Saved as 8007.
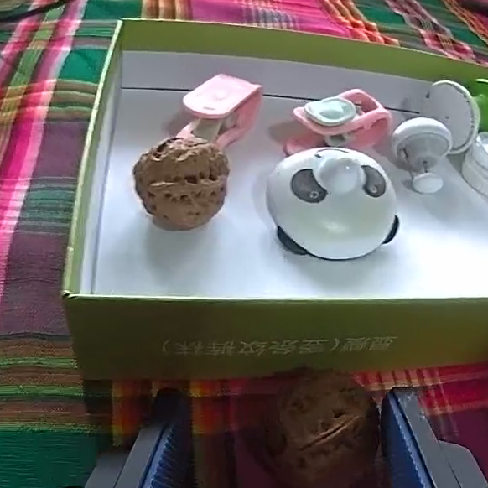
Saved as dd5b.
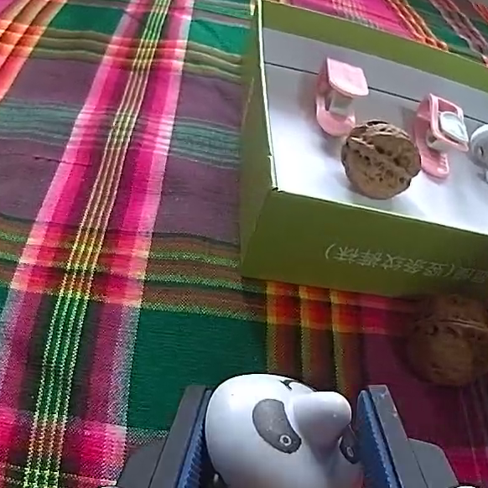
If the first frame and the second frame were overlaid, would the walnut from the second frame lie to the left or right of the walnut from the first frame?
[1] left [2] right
2
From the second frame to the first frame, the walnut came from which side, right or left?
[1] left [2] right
2
